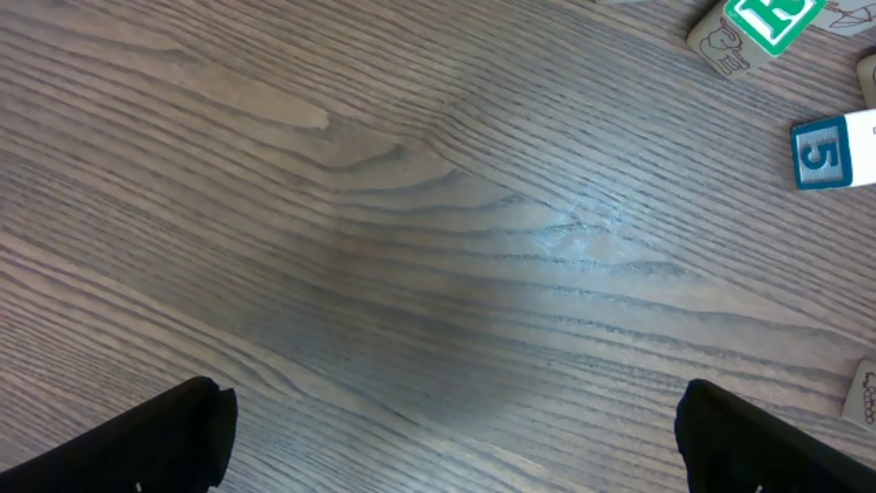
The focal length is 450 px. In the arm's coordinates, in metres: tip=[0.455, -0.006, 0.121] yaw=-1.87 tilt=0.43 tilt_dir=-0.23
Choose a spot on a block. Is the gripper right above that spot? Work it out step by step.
Block: pixel (835, 141)
Going straight down, the gripper lands at: (446, 309)
Error right in the picture ~ 0.161 m
Error up in the picture ~ 0.077 m
Picture right, in the arm's axes = (cos(yaw), sin(yaw)) = (cos(-1.87), sin(-1.87)) = (-0.295, -0.956)
Picture up, in the arm's axes = (-sin(yaw), cos(yaw)) = (0.956, -0.295)
Move = error right * picture right + error up * picture up = 0.161 * (-0.295, -0.956) + 0.077 * (0.956, -0.295) = (0.026, -0.177) m
Goal = tip + move = (0.455, -0.006) + (0.026, -0.177) = (0.481, -0.183) m
Length of the move = sqrt(0.026**2 + (-0.177)**2) = 0.179 m
Lined up (within 0.02 m)? 0.179 >= 0.02, so no
